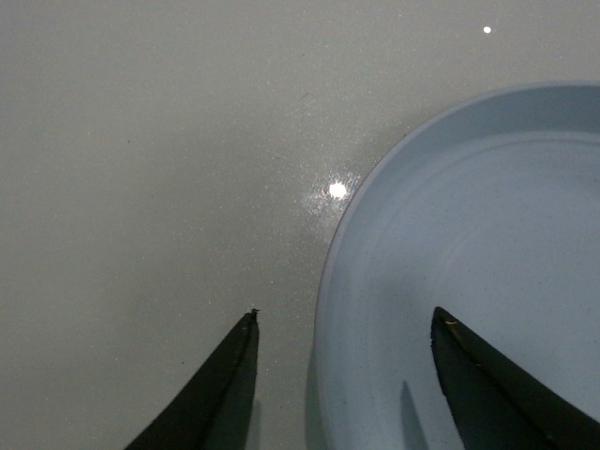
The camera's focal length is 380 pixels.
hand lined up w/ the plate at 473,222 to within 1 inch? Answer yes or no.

No.

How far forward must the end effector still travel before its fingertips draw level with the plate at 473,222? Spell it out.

Two inches.

